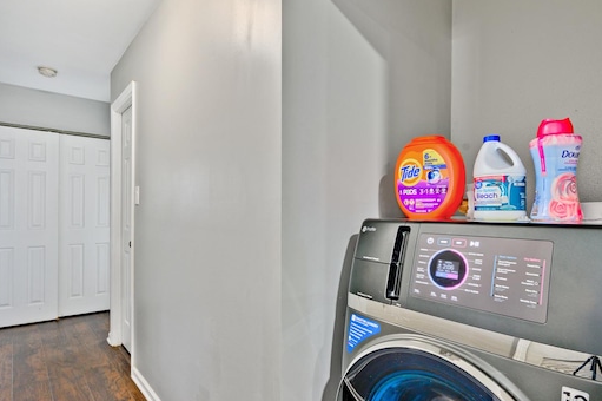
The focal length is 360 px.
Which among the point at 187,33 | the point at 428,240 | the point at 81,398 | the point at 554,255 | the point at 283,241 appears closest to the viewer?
the point at 554,255

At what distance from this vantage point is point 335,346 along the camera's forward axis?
1.21 meters

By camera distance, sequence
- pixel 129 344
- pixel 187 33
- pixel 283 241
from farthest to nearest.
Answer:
pixel 129 344, pixel 187 33, pixel 283 241

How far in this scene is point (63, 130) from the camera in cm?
396

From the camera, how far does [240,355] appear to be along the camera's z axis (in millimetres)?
1327

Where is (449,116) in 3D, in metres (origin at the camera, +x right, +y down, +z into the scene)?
(0.70, -0.39, 1.71)

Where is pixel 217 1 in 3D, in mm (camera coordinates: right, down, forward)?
(-361, -851, 1549)

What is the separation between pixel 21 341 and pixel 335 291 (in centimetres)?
353

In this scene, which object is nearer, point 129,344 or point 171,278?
point 171,278

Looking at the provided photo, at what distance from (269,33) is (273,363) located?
1.07 meters

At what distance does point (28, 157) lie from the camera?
376cm

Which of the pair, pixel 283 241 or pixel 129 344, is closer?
pixel 283 241

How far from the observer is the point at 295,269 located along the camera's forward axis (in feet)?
3.70

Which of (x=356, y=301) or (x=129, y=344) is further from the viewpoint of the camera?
(x=129, y=344)

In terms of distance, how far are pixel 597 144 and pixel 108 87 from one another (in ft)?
13.3

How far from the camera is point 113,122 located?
309cm

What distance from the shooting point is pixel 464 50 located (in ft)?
5.50

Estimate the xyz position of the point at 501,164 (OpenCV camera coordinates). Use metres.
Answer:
(0.61, -0.11, 1.10)

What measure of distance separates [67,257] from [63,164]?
105 cm

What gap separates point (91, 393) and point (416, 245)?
2.49 meters

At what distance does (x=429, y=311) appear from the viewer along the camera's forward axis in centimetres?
84

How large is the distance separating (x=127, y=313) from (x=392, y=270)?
2747 millimetres

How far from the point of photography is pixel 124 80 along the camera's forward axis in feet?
9.44
